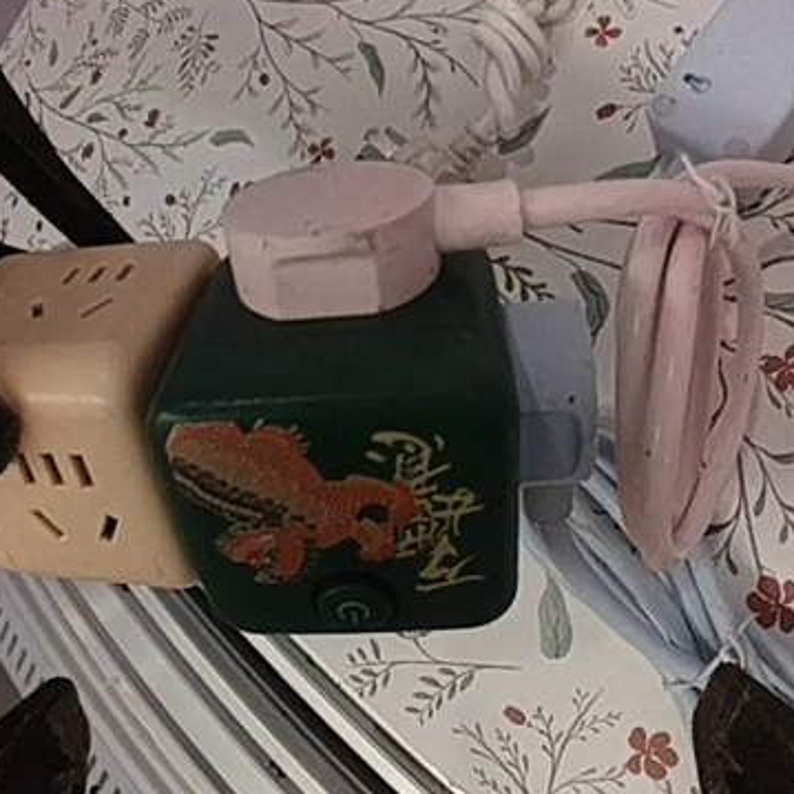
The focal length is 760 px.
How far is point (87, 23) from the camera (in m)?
0.46
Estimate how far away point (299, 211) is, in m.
0.12
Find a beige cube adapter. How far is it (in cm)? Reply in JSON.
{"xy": [65, 337], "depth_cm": 12.5}
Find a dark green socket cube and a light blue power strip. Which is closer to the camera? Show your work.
Dark green socket cube: at (341, 454), depth ≈ 10.8 cm
Light blue power strip: at (744, 93), depth ≈ 20.9 cm
Compare the depths: 10.8 < 20.9
Closer to the camera: dark green socket cube
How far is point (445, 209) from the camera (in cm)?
12.2
